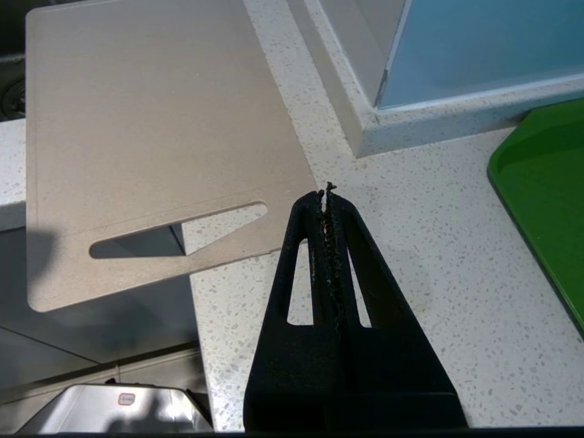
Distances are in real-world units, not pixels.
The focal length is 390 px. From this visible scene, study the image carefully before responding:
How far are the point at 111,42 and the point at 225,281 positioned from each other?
320mm

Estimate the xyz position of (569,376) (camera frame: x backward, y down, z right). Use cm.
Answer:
(-28.4, 11.6, 20.3)

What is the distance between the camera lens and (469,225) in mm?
341

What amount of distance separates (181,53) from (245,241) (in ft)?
0.801

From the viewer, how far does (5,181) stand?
0.349 meters

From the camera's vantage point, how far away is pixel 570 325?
30.2cm

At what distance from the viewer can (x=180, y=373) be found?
1.153 metres

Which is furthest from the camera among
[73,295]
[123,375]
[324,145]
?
[123,375]

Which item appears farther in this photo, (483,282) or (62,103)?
(62,103)

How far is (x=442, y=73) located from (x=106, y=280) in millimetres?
320

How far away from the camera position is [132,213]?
0.334 m

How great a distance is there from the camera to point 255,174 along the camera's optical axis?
0.356 meters

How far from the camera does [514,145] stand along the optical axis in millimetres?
364

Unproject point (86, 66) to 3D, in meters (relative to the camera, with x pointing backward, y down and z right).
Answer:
(-0.422, -0.168, -0.225)

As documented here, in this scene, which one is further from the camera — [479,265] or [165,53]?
[165,53]

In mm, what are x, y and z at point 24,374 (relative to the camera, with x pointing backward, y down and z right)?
(-914, 372, -641)

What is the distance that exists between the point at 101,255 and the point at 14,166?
0.439 feet

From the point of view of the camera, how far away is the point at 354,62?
1.142 ft

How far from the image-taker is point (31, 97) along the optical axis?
15.79 inches

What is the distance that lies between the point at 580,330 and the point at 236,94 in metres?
0.368

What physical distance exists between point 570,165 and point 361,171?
0.206 meters

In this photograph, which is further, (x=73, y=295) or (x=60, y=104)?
(x=60, y=104)

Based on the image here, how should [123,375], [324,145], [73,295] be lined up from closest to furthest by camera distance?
[73,295]
[324,145]
[123,375]
